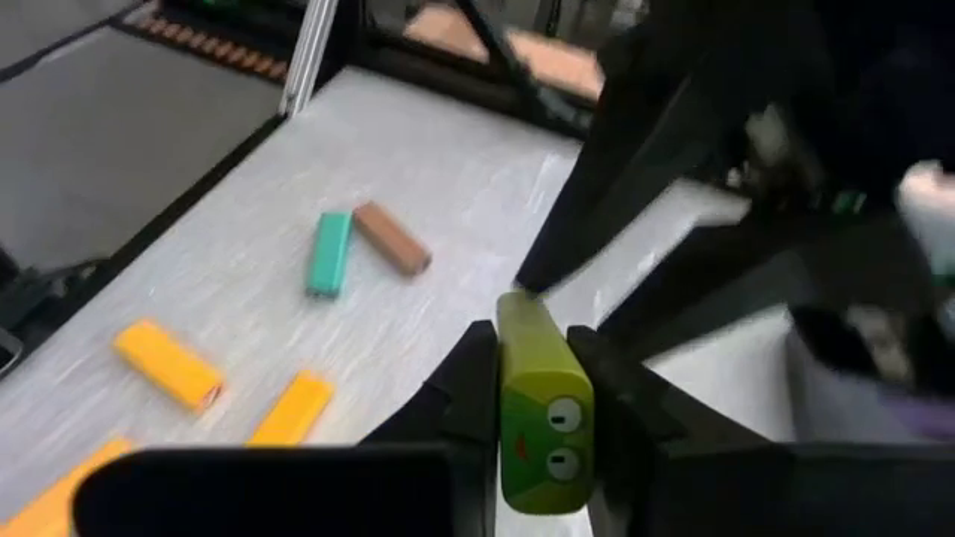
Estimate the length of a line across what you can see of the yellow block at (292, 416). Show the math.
Physical size ≈ 2.5 cm
Edges: (276, 405), (309, 428)
Size in the image = √((309 − 276)² + (428 − 405)²) = 40 px
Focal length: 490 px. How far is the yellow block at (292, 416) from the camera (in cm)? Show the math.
Distance from the camera = focal length × physical size ÷ size in the image = 490 × 2.5 ÷ 40 = 30.6 cm
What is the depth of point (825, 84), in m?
0.115
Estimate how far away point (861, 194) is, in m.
0.124
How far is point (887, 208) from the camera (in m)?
0.120
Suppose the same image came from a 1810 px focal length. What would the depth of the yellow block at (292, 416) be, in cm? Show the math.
Distance from the camera = focal length × physical size ÷ size in the image = 1810 × 2.5 ÷ 40 = 113.1 cm
